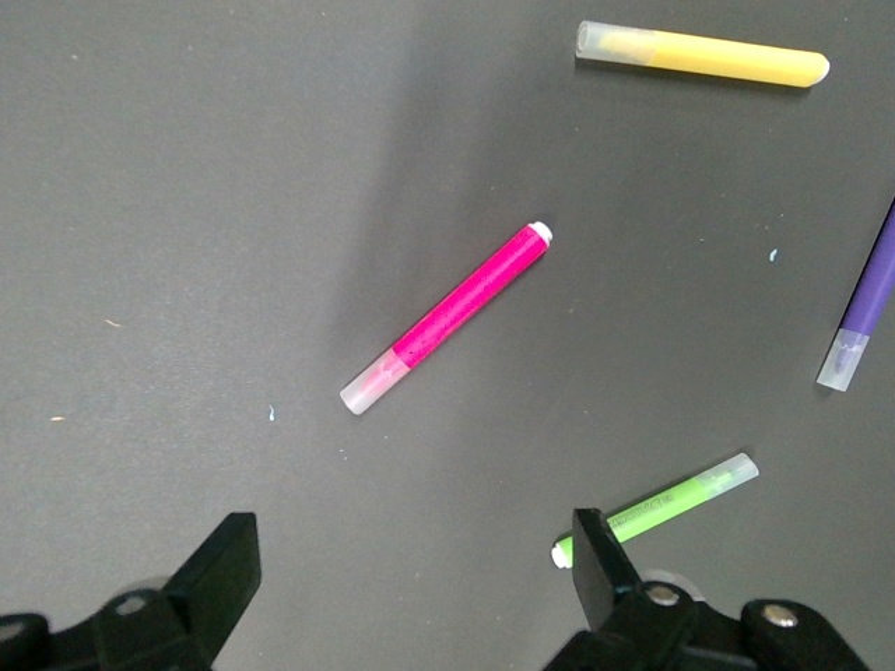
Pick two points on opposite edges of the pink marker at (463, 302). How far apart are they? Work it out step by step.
Real size ≈ 13.3 cm
Endpoints: (347, 406), (548, 227)
Size in the image = √((548 - 347)² + (406 - 227)²) = 269 px
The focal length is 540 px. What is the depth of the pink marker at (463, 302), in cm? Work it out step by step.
Depth = focal length × real size / size in the image = 540 × 13.3 / 269 = 26.7 cm
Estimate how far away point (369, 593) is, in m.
0.310
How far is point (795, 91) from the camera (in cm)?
28.1
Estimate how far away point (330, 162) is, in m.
0.251
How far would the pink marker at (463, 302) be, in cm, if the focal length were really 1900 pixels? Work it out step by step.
Depth = focal length × real size / size in the image = 1900 × 13.3 / 269 = 93.9 cm
